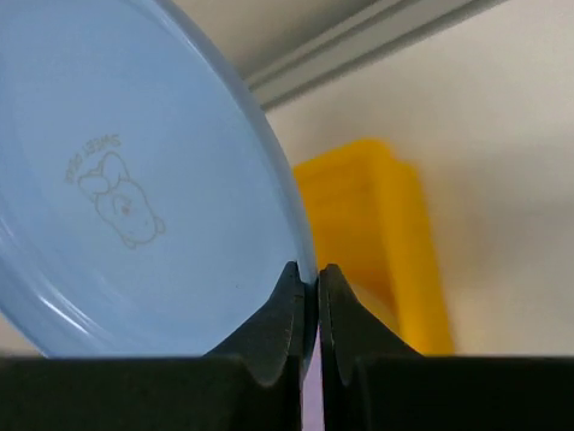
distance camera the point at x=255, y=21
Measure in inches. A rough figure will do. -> Its depth is about 15 inches.
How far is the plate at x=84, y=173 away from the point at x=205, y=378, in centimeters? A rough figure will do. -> ~17 centimeters
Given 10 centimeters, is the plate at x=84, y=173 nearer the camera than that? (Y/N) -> N
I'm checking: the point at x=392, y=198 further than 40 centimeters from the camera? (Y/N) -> N
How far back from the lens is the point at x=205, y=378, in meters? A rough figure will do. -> It's 0.03 meters away.
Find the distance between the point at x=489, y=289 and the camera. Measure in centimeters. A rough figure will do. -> It's 32 centimeters away.
